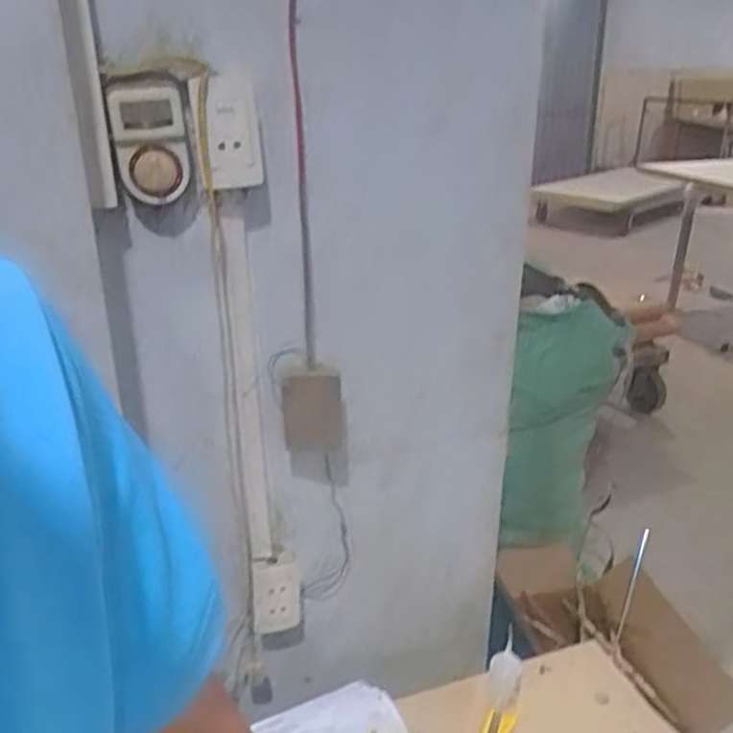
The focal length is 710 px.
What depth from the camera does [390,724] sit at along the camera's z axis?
1.03 meters

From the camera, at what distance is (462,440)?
3.781 ft

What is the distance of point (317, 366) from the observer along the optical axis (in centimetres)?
95.1

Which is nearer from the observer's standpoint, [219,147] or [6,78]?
[6,78]

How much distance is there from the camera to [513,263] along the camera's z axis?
93.4 cm

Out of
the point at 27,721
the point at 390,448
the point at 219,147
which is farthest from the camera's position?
the point at 390,448

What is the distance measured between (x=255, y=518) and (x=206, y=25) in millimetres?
630

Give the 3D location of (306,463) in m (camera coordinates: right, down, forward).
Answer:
(-0.084, 0.137, 1.004)

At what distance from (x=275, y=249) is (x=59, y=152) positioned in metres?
0.28

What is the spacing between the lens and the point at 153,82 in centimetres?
76.3

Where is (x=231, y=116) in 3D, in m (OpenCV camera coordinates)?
(-0.148, -0.274, 0.783)

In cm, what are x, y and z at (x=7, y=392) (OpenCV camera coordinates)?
(-12.0, 0.9, 23.8)

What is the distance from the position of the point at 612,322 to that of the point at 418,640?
830 millimetres

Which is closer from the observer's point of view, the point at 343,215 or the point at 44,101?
the point at 44,101

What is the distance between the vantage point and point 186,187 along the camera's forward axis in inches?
32.68

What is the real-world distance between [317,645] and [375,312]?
0.57 m

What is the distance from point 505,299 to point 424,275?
0.461 feet

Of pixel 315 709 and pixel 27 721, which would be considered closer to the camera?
pixel 27 721

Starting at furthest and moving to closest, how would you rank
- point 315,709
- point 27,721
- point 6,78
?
point 315,709 → point 6,78 → point 27,721

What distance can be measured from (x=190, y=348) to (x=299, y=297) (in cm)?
15.7

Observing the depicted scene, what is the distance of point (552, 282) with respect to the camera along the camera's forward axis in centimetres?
186.6

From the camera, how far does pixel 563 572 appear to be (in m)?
1.68

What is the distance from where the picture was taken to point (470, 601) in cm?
128.0
